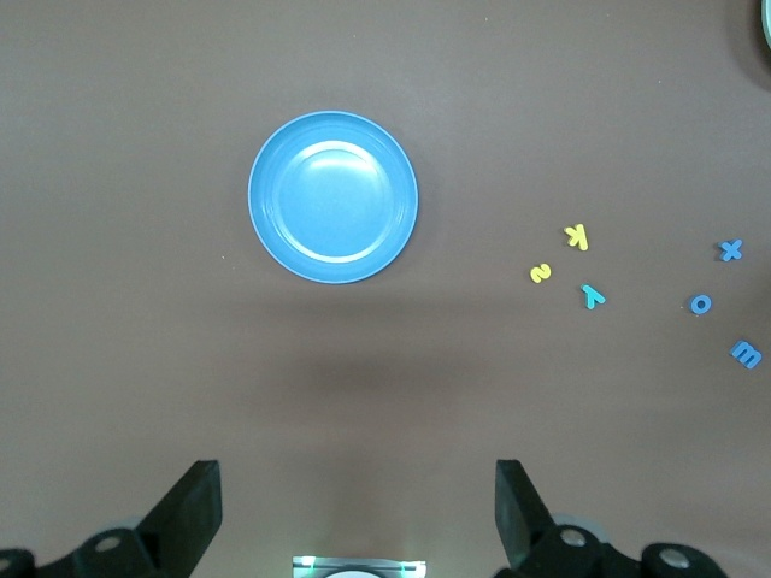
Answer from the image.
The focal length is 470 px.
What distance along the pointing axis separates the jaws from the blue plate near (x=333, y=187)? Answer in inches. Answer in a sentence. -> Looking down the gripper's axis, the fingertips are behind the blue plate near (x=333, y=187) by 16.1 inches.
Work out how much the end effector should move sideways and vertically to point at the blue plate near (x=333, y=187). Answer in inches. Answer in a sentence. -> Before approaching the blue plate near (x=333, y=187), the arm must first move 2.3 inches to the left and 6.1 inches up.
